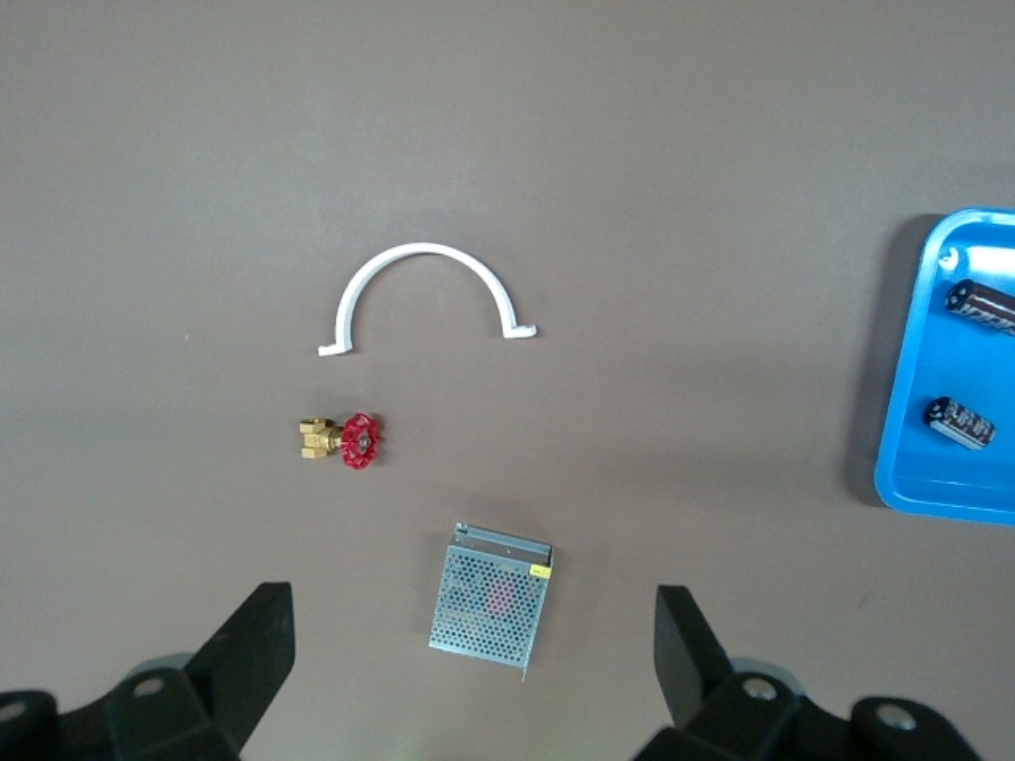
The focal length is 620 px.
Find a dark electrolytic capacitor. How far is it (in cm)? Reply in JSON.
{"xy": [946, 416], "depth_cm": 52.1}
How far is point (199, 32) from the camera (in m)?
0.547
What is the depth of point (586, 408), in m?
0.577
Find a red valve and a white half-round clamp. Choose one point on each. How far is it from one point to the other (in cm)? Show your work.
Red valve: pixel (360, 432), depth ≈ 56.5 cm
White half-round clamp: pixel (343, 321), depth ≈ 55.8 cm
Offset across the image ≈ 10.2 cm
Depth offset = 56.5 − 55.8 = 0.7 cm
Distance = √(offset across the image² + depth offset²) = √(10.2² + 0.7²) = 10.2 cm
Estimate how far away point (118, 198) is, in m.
0.578
